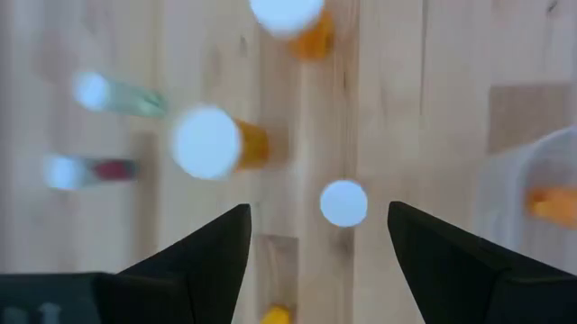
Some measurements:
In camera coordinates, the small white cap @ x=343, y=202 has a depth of 16.2 cm.
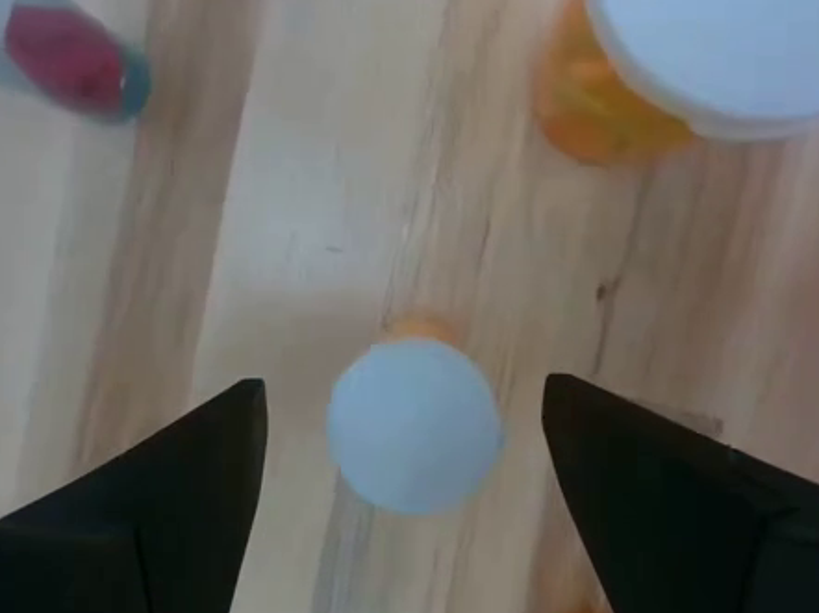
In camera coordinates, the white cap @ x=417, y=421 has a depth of 9.2 cm.
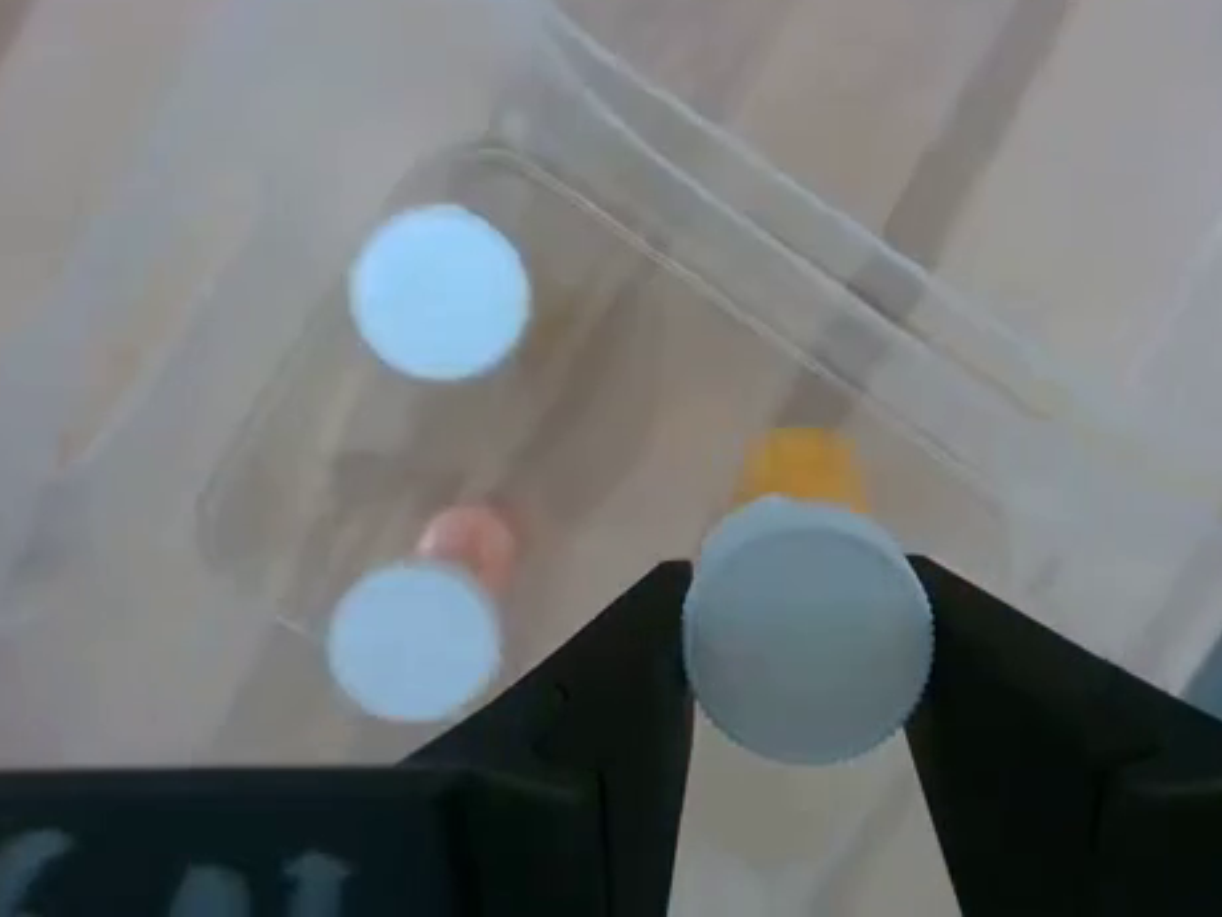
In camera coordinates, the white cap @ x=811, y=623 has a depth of 8.5 cm.
